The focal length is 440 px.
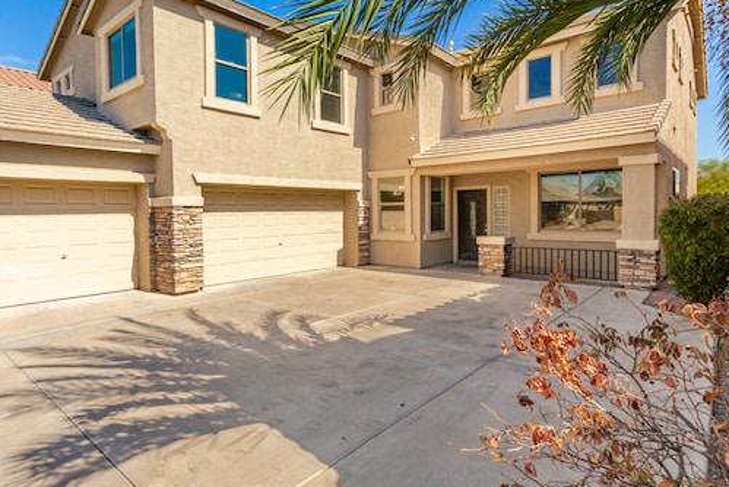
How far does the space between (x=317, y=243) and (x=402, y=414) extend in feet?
30.2

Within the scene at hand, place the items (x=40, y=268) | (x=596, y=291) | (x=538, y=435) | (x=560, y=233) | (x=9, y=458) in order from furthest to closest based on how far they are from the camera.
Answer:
(x=560, y=233) → (x=596, y=291) → (x=40, y=268) → (x=9, y=458) → (x=538, y=435)

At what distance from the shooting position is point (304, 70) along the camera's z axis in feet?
11.1

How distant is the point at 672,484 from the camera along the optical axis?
1981 millimetres

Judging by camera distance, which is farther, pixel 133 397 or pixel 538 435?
pixel 133 397

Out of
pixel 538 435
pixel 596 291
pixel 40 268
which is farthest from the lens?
pixel 596 291

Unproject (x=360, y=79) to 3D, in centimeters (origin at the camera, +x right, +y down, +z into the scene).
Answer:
(-17, -516, 1362)

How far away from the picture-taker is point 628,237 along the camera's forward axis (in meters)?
10.2

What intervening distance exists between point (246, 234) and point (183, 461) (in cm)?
814

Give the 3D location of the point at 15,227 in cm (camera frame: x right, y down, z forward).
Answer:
(-677, -31, 793)

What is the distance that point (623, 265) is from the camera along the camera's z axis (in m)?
10.3

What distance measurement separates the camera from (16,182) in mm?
7871

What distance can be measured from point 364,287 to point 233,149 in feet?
14.7

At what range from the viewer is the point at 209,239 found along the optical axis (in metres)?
10.2

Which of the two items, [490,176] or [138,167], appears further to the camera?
[490,176]

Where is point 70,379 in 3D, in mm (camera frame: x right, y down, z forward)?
(-3364, 1553, 4819)

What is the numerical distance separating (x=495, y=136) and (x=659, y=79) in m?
3.89

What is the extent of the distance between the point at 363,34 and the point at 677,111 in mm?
12389

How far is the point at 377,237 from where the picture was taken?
13935mm

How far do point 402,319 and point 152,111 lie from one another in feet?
21.7

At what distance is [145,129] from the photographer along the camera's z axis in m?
9.37

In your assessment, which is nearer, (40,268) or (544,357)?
(544,357)

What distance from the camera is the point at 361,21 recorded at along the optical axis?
10.5 ft
